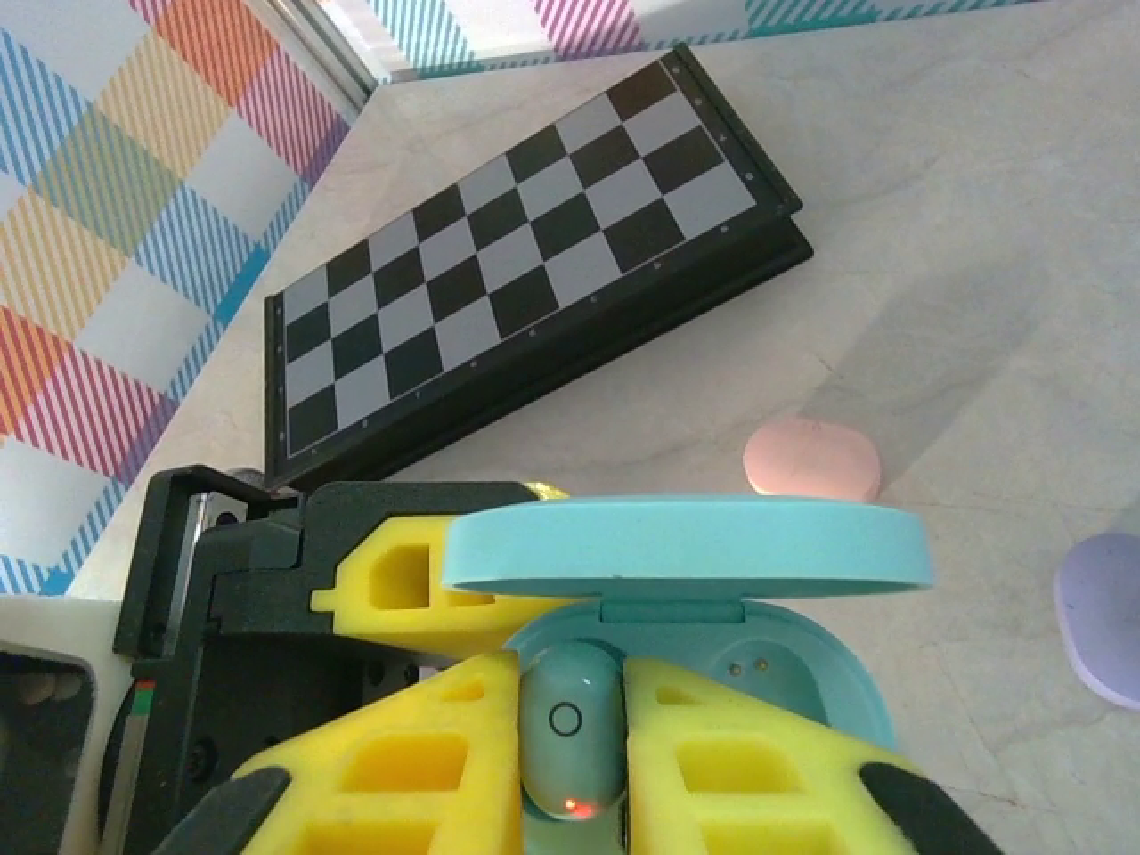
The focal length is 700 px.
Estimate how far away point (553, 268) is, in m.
0.418
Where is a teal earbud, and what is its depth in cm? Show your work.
Location: (572, 708)
Opposite edges: (569, 644), (576, 820)
Size in pixels = sqrt((576 - 569)^2 + (820 - 644)^2) = 176 px
Real size: about 1.9 cm
Distance from the camera = focal length * real size / size in pixels = 700 * 1.9 / 176 = 7.6 cm
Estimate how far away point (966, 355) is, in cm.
33.0
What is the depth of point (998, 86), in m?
0.390
